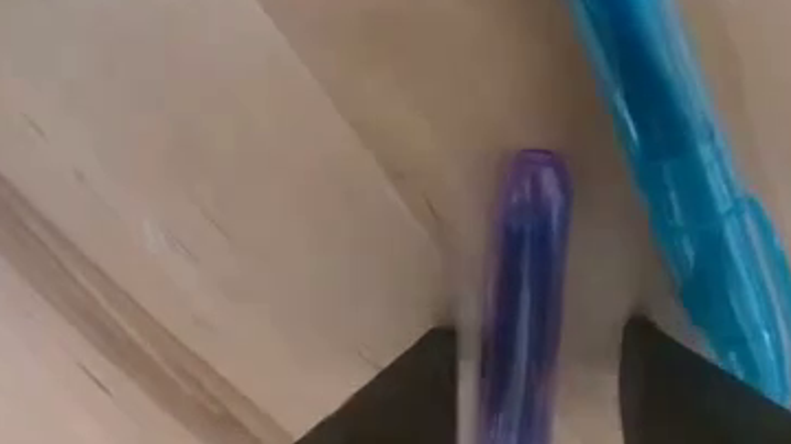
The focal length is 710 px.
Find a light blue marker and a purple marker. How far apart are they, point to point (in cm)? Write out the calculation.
Light blue marker: at (669, 121), depth ~ 8.8 cm
Purple marker: at (519, 372), depth ~ 10.6 cm
Gap in the image plane ~ 3.8 cm
Depth gap = 10.6 - 8.8 = 1.8 cm
Straight-line distance = sqrt(gap in the image plane**2 + depth gap**2) = sqrt(3.8**2 + 1.8**2) = 4.2 cm
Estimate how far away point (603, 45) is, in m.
0.084
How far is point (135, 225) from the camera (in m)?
0.100
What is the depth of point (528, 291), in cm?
10.0
